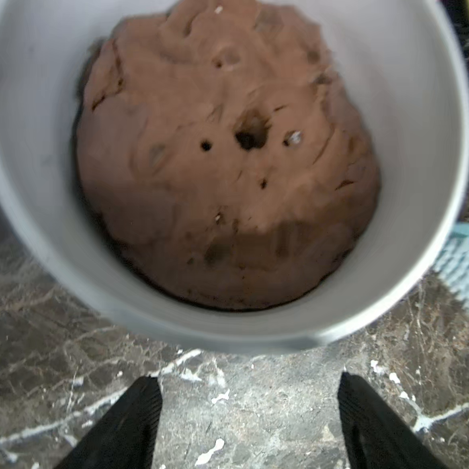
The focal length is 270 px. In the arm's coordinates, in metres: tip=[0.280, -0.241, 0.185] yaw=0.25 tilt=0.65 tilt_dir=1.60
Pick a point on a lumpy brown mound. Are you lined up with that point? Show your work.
Lumpy brown mound: at (224, 166)
Spot straight below the gripper: (220, 320)
Gap right in the image ≈ -0.007 m
Gap up in the image ≈ 0.090 m
Image right, in the arm's axes = (cos(yaw), sin(yaw)) = (cos(0.25), sin(0.25)) = (0.969, 0.247)
Image up, in the arm's axes = (-sin(yaw), cos(yaw)) = (-0.247, 0.969)
Move = gap right * image right + gap up * image up = -0.007 * (0.969, 0.247) + 0.090 * (-0.247, 0.969) = (-0.029, 0.085) m
New position = tip + move = (0.280, -0.241) + (-0.029, 0.085) = (0.251, -0.156) m
Length of the move = sqrt((-0.029)^2 + 0.085^2) = 0.090 m
Lined up (within 0.02 m)? 0.090 >= 0.02, so no
